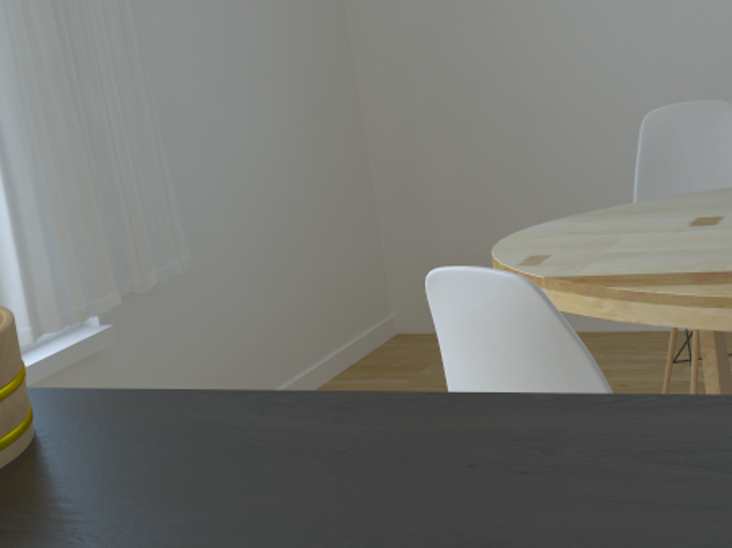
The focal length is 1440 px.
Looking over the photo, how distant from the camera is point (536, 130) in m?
5.09

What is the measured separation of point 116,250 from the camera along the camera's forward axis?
12.9ft

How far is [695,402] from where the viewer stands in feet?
4.72

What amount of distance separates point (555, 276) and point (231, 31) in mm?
1997

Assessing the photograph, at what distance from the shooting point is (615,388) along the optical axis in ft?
14.9

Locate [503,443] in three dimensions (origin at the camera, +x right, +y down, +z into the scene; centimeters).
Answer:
(13, 16, 141)

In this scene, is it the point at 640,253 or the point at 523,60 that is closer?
the point at 640,253

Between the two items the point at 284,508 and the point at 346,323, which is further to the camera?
the point at 346,323

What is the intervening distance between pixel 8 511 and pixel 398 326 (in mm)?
4158

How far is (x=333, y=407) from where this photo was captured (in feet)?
5.25

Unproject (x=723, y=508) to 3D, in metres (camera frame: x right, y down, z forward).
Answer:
(0.29, 0.19, 1.19)

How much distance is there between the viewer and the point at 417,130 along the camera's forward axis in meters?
5.31

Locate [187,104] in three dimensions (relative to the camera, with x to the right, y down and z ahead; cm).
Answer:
(-55, -52, 440)

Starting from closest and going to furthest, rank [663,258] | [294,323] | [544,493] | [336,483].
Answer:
1. [544,493]
2. [336,483]
3. [663,258]
4. [294,323]

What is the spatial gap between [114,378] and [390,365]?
1.36m

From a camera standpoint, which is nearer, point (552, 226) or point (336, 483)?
point (336, 483)

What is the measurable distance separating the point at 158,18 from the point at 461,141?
140 centimetres

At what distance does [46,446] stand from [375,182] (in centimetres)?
388

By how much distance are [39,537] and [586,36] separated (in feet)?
12.7

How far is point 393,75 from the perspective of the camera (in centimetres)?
529

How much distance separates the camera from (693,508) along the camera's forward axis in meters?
1.20

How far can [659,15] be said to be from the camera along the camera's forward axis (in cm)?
478

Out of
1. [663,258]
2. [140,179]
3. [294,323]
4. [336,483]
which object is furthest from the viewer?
[294,323]
